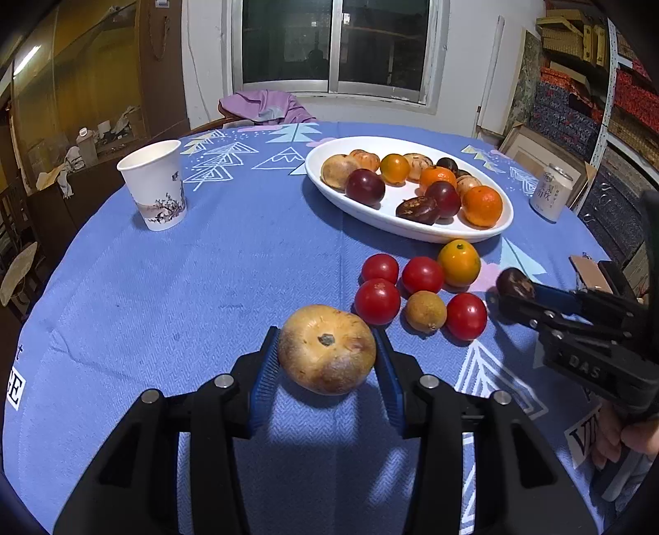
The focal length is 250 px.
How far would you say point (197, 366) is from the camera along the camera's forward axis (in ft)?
0.44

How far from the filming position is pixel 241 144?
409 mm

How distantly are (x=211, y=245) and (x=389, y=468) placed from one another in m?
0.22

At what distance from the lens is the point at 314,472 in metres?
0.10

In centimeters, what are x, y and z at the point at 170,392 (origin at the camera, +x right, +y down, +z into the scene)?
(-9.4, 7.4, 12.0)

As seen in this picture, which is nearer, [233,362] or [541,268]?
[233,362]

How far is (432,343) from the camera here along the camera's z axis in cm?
15.6

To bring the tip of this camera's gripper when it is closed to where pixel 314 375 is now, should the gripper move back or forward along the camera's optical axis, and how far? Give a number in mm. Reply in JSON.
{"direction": "back", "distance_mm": 34}

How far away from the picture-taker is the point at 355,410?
12.4 centimetres

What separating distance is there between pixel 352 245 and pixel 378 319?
8.5cm

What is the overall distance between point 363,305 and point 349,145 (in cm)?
27.1

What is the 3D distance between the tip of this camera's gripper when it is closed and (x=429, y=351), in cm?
7.4

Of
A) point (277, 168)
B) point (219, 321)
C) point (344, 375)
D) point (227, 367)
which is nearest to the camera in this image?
point (344, 375)

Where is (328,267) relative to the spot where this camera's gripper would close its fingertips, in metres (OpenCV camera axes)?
(0.003, -0.038, 0.069)

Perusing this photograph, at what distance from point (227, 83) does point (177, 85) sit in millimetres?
282

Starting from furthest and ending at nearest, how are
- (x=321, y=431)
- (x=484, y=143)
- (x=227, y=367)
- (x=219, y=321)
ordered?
(x=484, y=143)
(x=219, y=321)
(x=227, y=367)
(x=321, y=431)

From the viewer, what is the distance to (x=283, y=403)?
0.411 feet

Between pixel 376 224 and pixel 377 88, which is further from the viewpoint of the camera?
pixel 377 88

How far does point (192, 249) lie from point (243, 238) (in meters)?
0.05

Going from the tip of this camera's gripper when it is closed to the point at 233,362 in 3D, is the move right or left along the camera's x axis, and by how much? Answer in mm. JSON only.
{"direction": "left", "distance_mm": 55}

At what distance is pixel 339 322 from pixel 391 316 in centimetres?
5.6

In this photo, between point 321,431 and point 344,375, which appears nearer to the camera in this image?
point 344,375

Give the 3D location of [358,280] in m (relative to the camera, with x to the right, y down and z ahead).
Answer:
(0.025, 0.007, 0.191)

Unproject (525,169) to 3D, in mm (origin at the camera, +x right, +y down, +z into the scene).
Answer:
(498, -254, 447)

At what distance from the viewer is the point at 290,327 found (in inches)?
4.28

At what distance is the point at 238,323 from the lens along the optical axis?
159 millimetres

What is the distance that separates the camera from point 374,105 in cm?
112.6
